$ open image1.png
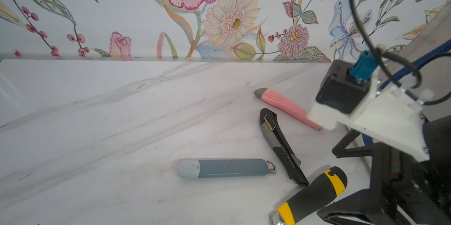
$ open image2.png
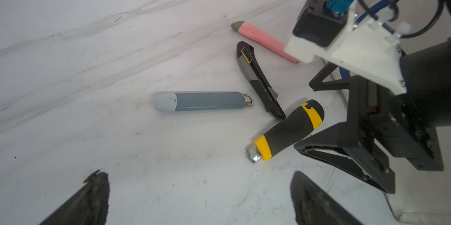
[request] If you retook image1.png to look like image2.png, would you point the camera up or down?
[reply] down
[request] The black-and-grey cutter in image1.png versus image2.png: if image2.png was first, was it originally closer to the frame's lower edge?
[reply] no
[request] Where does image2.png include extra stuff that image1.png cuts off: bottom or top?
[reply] bottom
